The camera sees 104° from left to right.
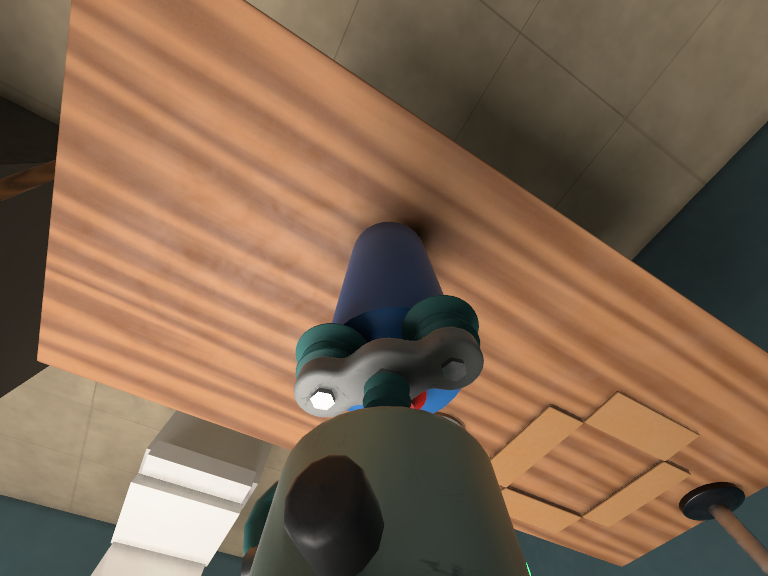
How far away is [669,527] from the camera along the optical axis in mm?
515

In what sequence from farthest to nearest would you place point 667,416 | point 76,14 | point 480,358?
1. point 667,416
2. point 76,14
3. point 480,358

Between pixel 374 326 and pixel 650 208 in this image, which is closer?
pixel 374 326

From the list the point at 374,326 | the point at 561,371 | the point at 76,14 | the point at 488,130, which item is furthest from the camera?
the point at 488,130

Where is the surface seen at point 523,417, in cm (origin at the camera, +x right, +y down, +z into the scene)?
(18.6, 17.3, 40.1)

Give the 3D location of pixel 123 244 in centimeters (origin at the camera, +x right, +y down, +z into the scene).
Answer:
(-25.7, -4.3, 29.6)

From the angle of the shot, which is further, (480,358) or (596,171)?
(596,171)

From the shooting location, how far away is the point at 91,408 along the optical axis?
1.534m

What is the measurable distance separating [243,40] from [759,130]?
1.594m

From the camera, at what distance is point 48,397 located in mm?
1501

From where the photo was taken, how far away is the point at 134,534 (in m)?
1.213

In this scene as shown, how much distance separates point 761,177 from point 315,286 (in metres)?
1.429

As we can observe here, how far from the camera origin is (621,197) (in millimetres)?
1095

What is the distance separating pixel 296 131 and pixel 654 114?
127.9 centimetres

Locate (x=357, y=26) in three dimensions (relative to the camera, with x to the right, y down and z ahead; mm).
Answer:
(-78, -768, 883)

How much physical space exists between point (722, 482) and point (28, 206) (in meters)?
1.601

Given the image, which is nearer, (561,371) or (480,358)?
(480,358)

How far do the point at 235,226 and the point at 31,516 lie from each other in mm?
2915

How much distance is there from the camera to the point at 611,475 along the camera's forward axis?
45.4 cm

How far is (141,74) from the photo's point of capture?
23.7 cm

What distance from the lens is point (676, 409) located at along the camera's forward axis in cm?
39.6

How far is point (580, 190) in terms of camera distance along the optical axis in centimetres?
108.4

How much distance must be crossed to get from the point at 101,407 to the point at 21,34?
1.547m
